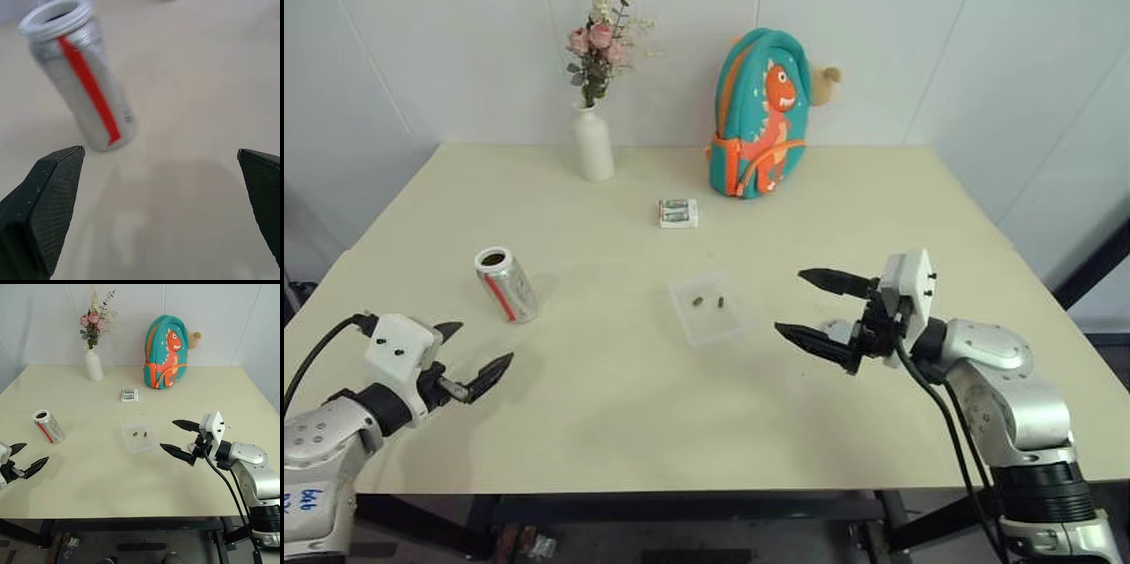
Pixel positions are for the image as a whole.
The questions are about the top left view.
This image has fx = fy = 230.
what depth is the spot at pixel 248,178 at
Measure in mm.
94
Which is the more distant of the spot at pixel 41,178 and the spot at pixel 148,162?
spot at pixel 148,162
Quick one: depth of the jar near 84,92? Measure in mm.
151
how far away is the spot at pixel 109,138 from the jar near 84,92
Measure in mm.
39
